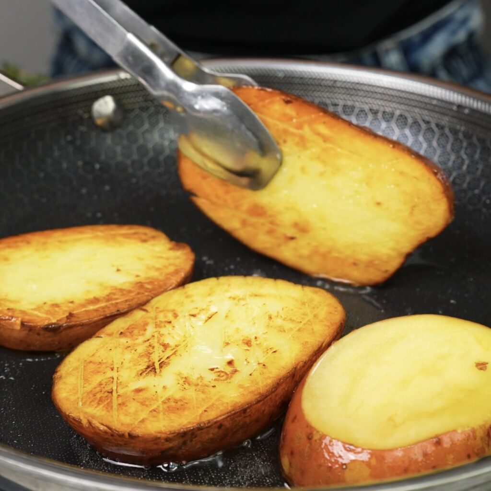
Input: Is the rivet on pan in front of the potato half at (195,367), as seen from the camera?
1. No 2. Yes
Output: 1
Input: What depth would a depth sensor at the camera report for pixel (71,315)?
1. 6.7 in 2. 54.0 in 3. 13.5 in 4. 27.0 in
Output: 3
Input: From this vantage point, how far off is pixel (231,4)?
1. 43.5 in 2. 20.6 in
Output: 2
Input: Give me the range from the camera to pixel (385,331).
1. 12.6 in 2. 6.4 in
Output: 1
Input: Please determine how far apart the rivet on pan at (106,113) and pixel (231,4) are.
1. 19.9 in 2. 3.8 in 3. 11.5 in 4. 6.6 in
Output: 2
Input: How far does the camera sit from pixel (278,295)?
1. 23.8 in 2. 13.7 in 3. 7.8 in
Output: 2
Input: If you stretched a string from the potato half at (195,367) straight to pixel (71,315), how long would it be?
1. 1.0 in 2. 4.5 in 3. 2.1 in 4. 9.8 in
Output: 3
